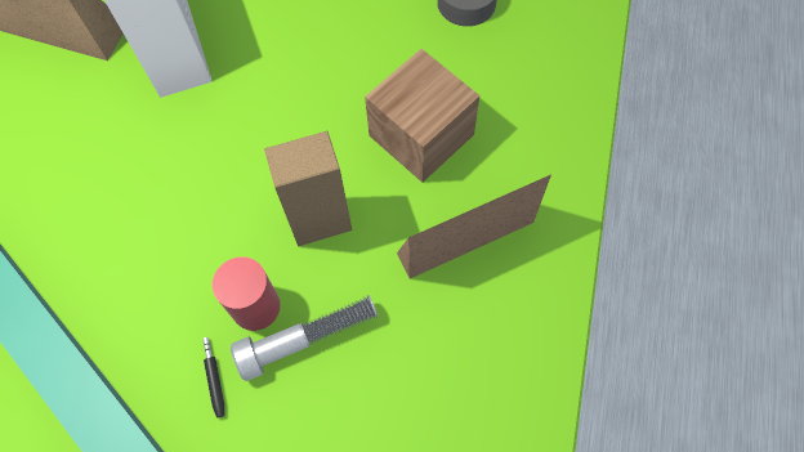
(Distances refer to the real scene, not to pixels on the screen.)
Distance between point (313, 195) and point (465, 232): 10 centimetres
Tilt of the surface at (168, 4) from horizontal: 90 degrees
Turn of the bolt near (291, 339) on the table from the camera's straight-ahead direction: 69 degrees
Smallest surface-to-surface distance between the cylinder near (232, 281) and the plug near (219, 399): 2 centimetres
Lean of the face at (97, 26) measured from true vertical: 0 degrees
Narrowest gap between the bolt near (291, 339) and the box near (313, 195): 5 centimetres
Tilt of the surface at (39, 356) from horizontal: 0 degrees
